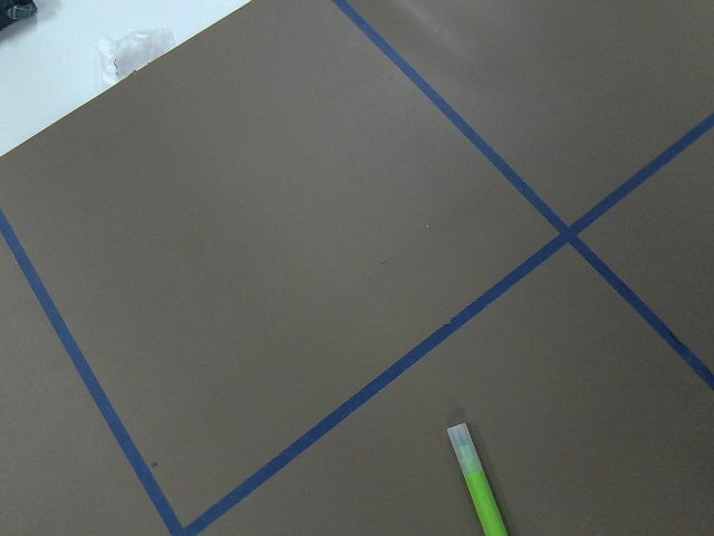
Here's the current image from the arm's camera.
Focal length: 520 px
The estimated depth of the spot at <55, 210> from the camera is 0.491 m.
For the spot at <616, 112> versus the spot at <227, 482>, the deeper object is the spot at <616, 112>.
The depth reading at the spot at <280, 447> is 0.415 m.
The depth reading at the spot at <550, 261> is 0.450 m.
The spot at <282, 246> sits 0.468 m from the camera.
